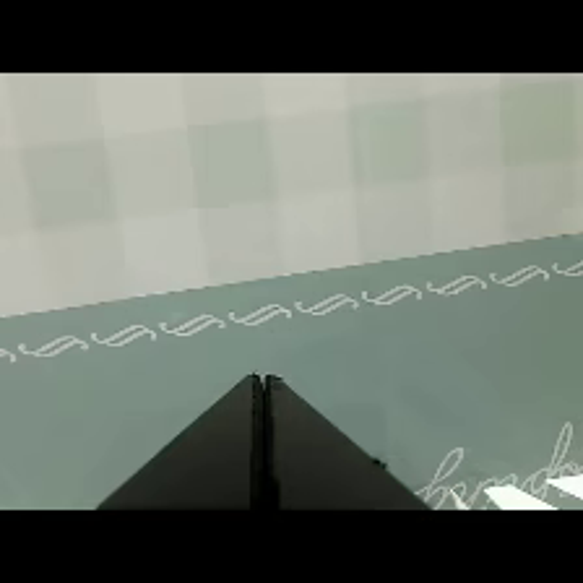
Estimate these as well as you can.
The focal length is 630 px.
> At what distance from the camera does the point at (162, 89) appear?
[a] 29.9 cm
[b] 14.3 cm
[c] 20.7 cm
a
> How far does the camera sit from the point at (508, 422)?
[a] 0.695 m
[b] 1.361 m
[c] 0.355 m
c
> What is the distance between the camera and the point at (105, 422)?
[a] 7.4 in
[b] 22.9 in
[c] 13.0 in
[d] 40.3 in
c
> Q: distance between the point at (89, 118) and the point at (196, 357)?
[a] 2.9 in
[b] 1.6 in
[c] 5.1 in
c
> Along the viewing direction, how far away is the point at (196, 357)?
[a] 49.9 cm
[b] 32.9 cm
b
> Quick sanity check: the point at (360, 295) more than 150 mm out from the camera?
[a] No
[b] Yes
b
